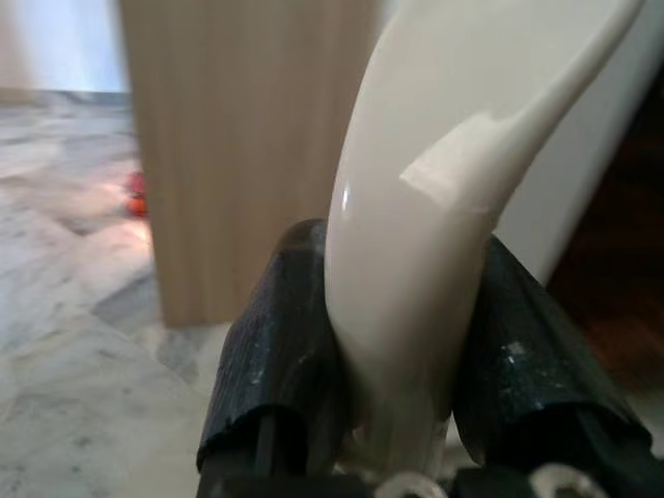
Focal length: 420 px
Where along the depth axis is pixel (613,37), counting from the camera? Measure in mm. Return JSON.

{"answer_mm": 73}

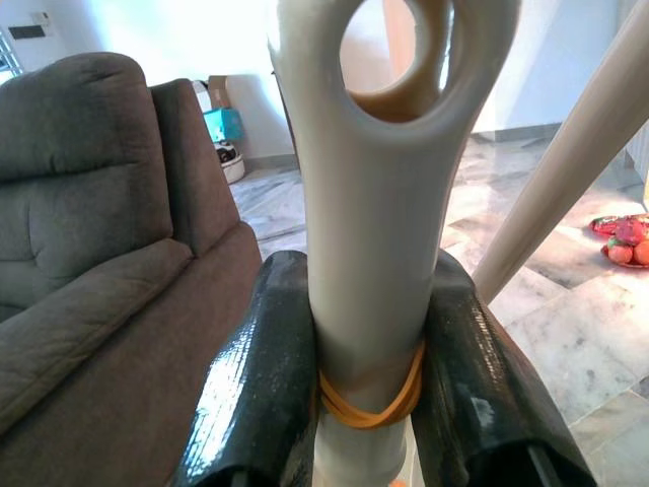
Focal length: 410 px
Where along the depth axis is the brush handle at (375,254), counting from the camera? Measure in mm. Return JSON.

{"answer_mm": 60}

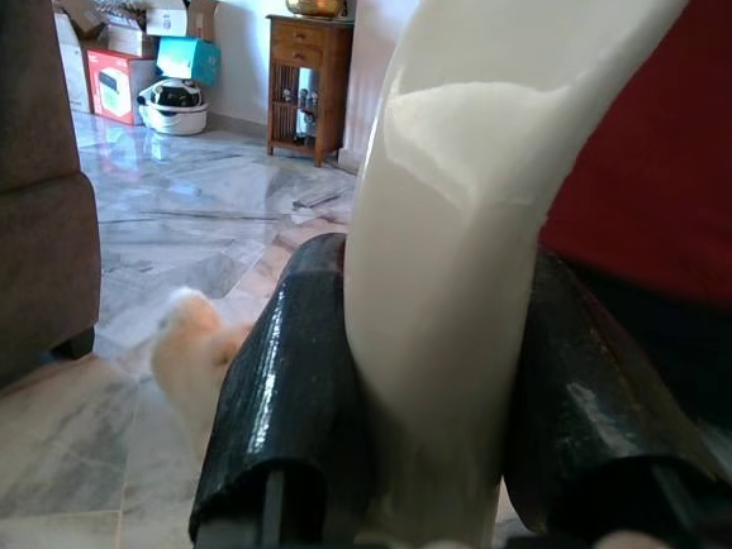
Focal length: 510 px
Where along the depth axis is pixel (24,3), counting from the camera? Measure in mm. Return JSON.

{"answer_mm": 825}

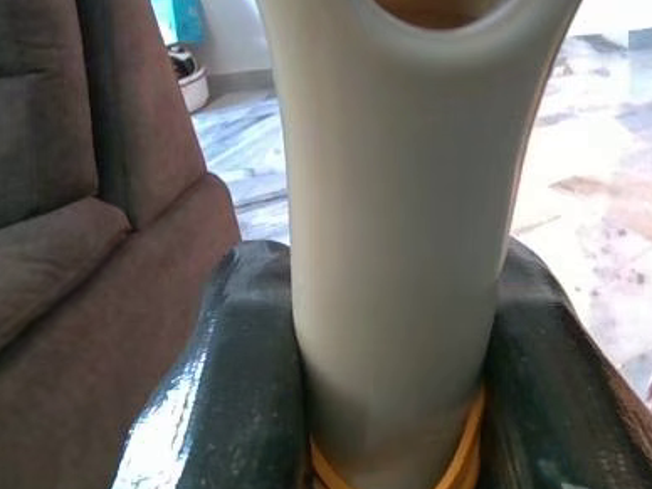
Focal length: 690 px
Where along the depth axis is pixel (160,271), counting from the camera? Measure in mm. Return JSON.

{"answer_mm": 965}

